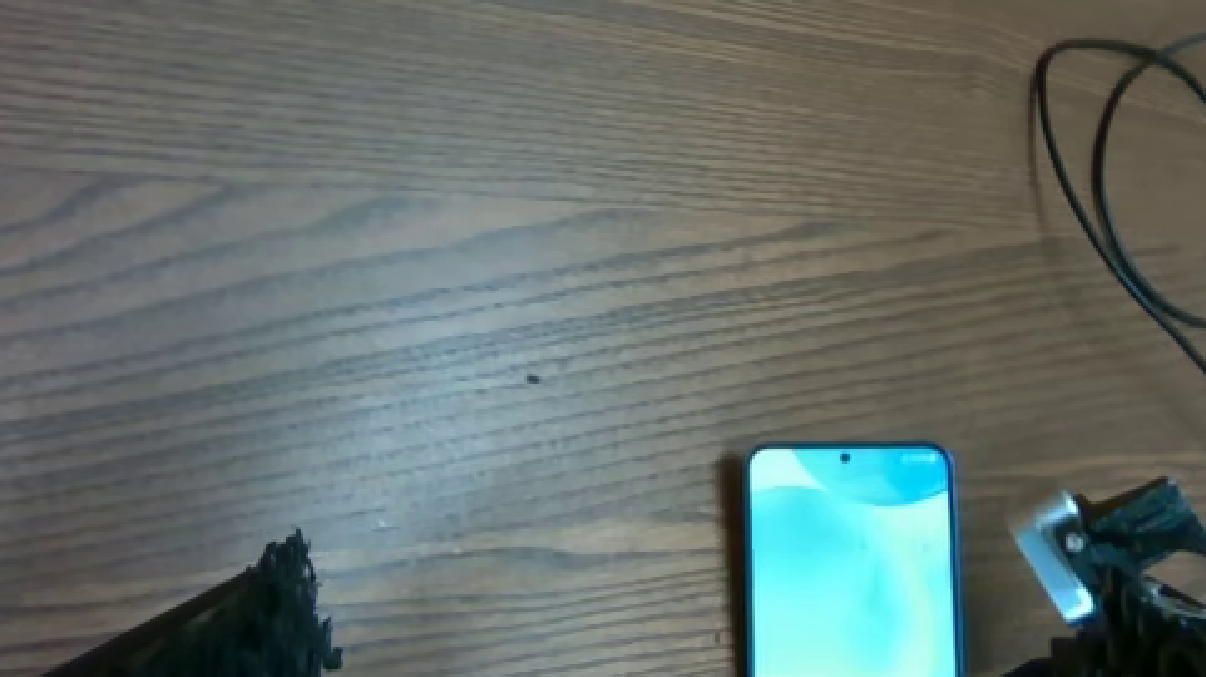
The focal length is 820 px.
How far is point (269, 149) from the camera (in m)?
0.267
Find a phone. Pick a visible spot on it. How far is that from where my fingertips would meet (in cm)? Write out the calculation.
Where the fingertips would meet: at (705, 609), depth ≈ 9.5 cm
Phone: at (853, 598), depth ≈ 30.8 cm
Ahead = object depth - fingertip depth = 30.8 - 9.5 = 21.3 cm
Right of the fingertips ≈ 5.4 cm
Down from the fingertips ≈ 7.1 cm
Straight-line distance = √(ahead² + right² + down²) = √(21.3² + 5.4² + 7.1²) = 23.1 cm
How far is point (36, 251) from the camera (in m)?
0.232
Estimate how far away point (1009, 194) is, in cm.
43.3
